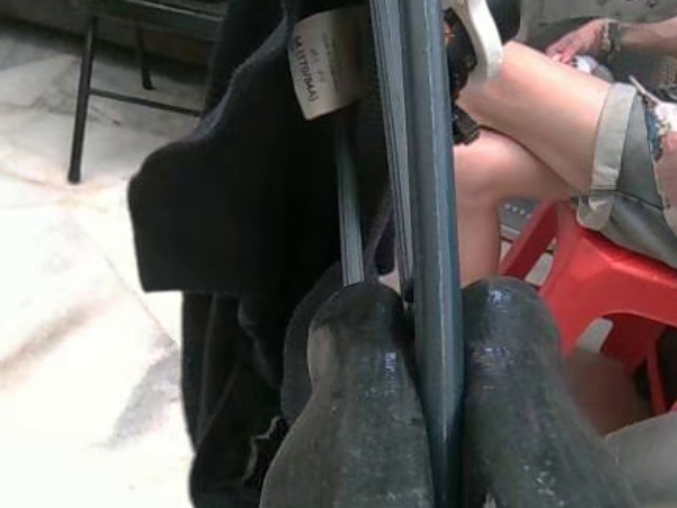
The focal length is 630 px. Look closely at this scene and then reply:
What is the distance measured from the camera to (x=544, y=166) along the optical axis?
0.741 metres

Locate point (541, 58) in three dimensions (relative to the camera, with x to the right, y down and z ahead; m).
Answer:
(0.237, -0.227, 0.728)

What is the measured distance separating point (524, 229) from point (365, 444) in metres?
0.925

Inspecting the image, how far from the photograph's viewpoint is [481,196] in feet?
2.541

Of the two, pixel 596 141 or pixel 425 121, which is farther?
pixel 596 141

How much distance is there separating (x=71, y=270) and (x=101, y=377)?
0.849ft

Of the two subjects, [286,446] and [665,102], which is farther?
[665,102]

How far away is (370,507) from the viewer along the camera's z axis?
54 millimetres

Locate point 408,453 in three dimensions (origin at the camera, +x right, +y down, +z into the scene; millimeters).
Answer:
(7, 19, 59)

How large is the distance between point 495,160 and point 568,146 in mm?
85

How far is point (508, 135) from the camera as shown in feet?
2.454

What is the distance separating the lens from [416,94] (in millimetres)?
80

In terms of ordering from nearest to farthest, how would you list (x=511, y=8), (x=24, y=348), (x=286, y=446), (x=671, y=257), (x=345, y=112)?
(x=286, y=446)
(x=345, y=112)
(x=511, y=8)
(x=671, y=257)
(x=24, y=348)

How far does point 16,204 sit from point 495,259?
985 millimetres

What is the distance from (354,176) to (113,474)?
0.905 metres

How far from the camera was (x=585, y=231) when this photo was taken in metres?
0.717

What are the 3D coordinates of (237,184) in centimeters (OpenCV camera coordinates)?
(-2.6, -1.8, 16.4)

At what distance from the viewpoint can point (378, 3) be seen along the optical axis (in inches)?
4.16

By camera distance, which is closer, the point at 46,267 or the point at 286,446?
the point at 286,446

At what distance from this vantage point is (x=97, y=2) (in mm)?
1114

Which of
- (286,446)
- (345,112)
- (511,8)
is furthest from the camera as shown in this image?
(511,8)

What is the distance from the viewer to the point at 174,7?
43.92 inches

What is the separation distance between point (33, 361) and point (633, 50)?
100.2 cm
